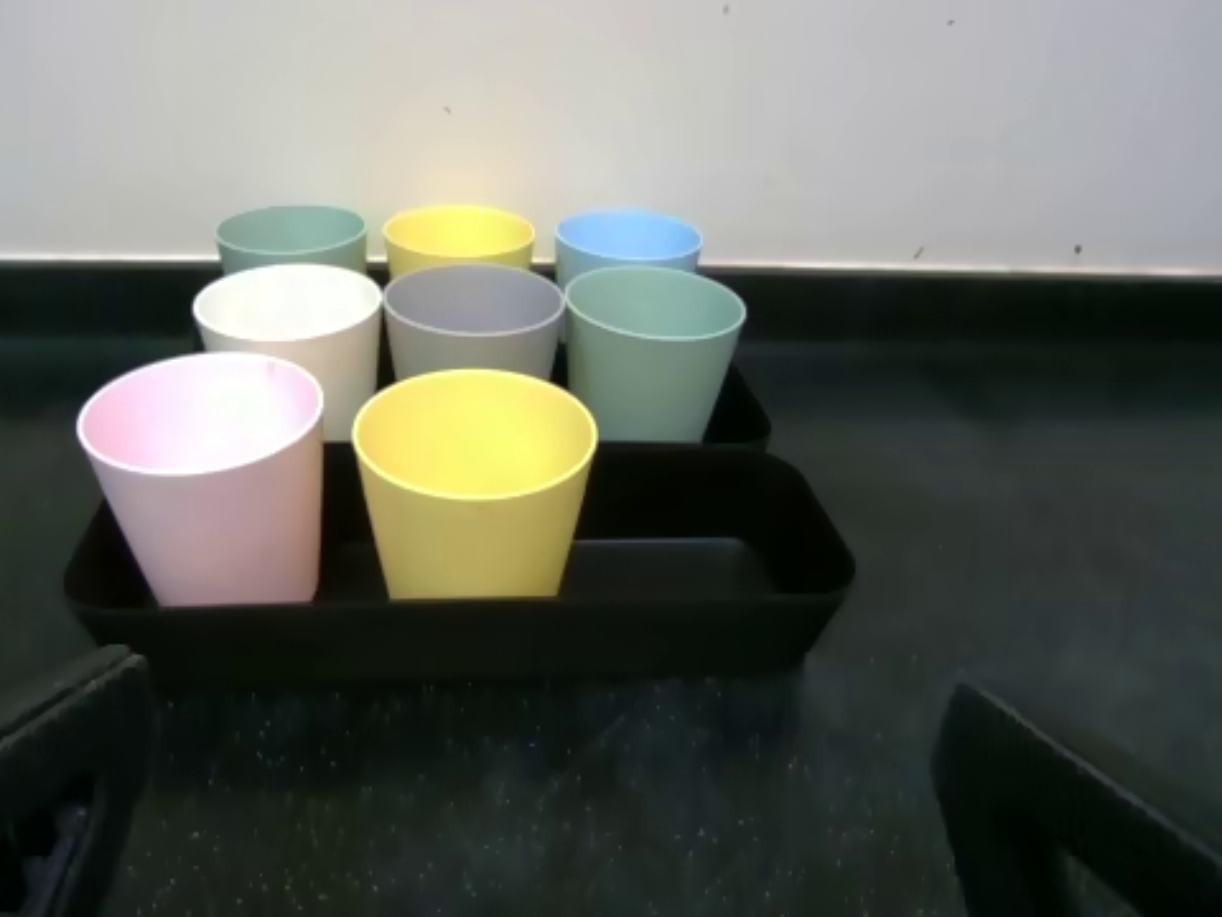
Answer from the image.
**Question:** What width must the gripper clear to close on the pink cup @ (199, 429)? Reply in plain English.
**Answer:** The true width of the pink cup @ (199, 429) is 0.065 metres.

